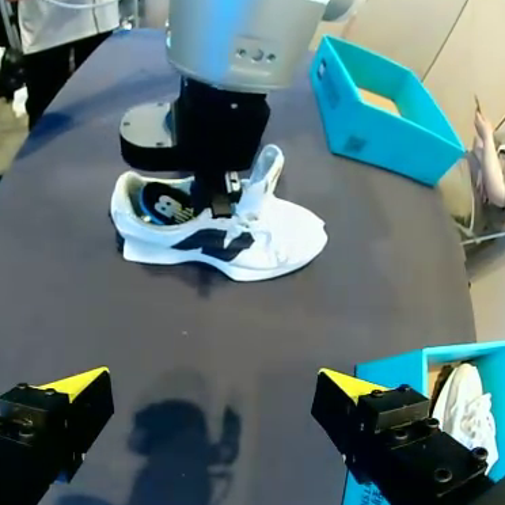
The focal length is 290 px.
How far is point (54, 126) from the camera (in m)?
0.485
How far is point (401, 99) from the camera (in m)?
0.616
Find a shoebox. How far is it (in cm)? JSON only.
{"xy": [383, 120], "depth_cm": 40.6}
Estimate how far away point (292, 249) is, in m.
0.363
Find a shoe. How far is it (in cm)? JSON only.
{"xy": [272, 235], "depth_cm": 35.1}
